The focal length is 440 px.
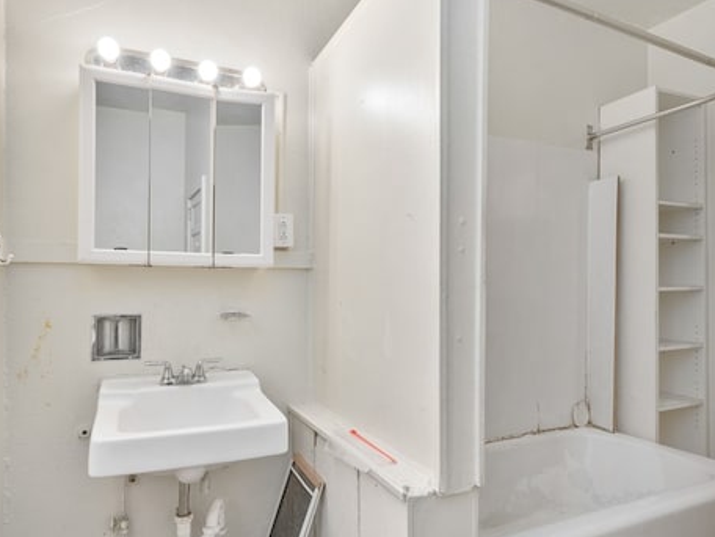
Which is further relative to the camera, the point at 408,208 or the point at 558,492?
the point at 558,492

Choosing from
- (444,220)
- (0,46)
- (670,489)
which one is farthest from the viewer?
(670,489)

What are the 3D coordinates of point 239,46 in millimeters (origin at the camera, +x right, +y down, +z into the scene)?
(-488, -895, 1820)

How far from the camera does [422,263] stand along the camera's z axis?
1.22 m

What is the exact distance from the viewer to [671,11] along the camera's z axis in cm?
259

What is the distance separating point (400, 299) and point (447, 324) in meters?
0.20

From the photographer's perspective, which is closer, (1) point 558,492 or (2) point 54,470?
(2) point 54,470

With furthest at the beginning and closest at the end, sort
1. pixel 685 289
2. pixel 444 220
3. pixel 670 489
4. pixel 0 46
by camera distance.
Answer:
1. pixel 685 289
2. pixel 670 489
3. pixel 0 46
4. pixel 444 220

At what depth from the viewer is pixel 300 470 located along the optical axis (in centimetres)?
166

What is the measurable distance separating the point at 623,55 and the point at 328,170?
191 centimetres

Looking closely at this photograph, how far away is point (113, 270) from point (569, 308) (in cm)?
205

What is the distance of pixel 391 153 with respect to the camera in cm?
137

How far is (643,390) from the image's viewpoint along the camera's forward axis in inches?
85.5

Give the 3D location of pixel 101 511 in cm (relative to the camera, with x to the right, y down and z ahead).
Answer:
(-94, 89, 150)

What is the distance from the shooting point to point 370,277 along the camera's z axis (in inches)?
57.9

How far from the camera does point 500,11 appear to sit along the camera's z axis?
2.27 m

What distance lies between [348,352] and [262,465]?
644mm

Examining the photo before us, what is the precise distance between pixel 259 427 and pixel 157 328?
638 millimetres

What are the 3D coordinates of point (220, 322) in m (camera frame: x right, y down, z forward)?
(-0.55, 0.22, 1.73)

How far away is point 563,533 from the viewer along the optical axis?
1.35 m

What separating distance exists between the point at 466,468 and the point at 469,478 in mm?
29

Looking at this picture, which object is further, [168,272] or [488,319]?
[488,319]

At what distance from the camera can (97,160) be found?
148cm
